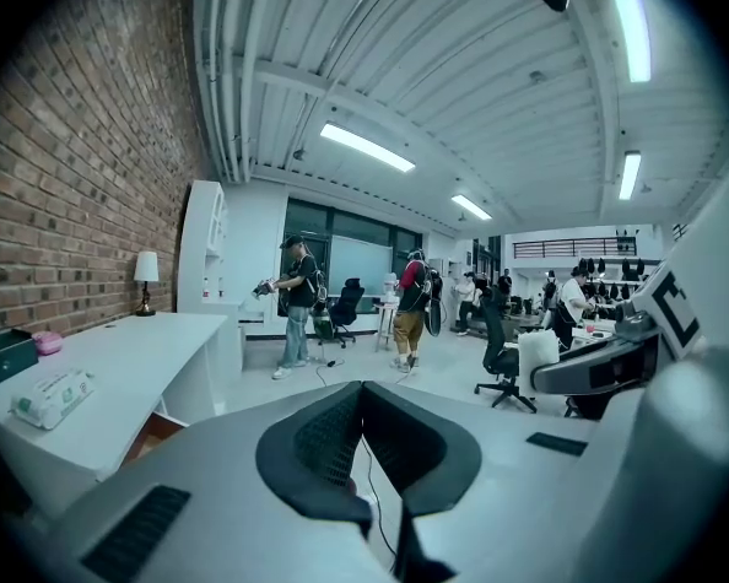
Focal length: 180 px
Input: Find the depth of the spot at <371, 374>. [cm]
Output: 206.1 cm, roughly.
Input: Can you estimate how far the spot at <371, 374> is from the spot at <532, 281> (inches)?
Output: It comes to 195.2 in.
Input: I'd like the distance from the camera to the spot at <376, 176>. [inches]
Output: Roughly 120.3 in.
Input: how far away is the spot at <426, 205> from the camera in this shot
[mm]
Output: Around 3942 mm.
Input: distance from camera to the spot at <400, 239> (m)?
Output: The depth is 4.645 m.
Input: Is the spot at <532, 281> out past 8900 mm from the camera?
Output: No
